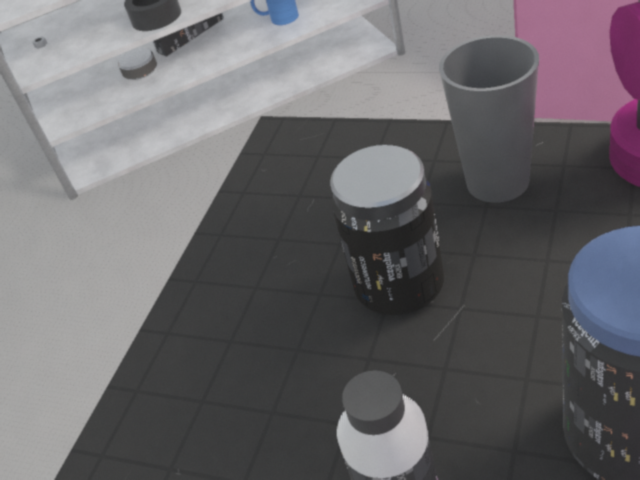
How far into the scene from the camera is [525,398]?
51.1 cm

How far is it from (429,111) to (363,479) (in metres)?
1.492

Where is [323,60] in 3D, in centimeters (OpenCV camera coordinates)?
(0.9, -44.5, 207.3)

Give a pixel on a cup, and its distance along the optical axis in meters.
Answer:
(492, 112), 0.571 meters

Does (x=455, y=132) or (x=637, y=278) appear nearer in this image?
(x=637, y=278)

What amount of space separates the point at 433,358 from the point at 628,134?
8.88 inches

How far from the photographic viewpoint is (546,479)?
0.470 metres

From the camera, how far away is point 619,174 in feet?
2.056

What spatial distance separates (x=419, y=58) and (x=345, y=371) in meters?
1.568

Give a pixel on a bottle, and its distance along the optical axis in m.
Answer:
(383, 431), 0.414 m

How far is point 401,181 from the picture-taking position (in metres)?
0.516

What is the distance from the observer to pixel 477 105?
22.41 inches

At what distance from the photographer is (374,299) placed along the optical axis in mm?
567

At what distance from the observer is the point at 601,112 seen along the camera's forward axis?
1691 millimetres

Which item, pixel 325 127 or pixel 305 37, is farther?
pixel 305 37

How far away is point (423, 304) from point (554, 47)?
1.198 metres

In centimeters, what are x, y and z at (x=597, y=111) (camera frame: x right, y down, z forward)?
(56.2, -26.0, 169.3)

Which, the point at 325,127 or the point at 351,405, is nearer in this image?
the point at 351,405

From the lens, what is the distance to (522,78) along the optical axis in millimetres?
559
